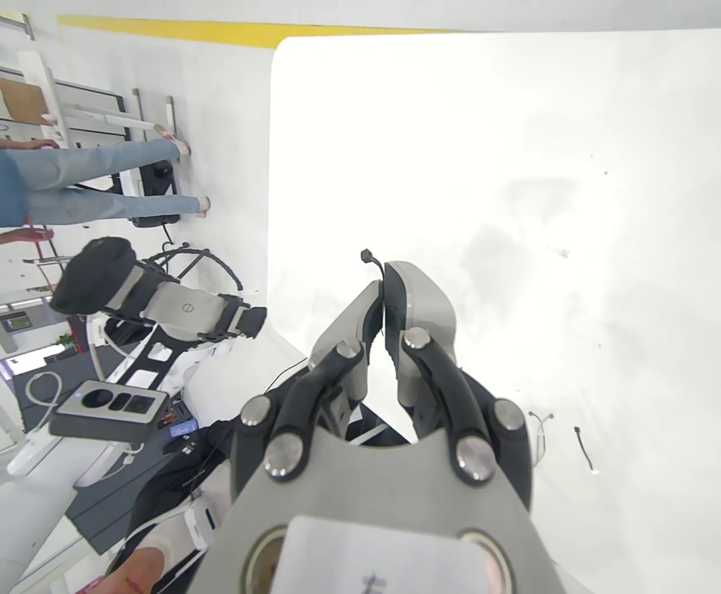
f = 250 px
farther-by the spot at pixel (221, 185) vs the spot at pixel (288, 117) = 146 cm
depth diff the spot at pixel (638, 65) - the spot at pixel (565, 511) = -13 cm
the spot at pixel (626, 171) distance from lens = 23 cm
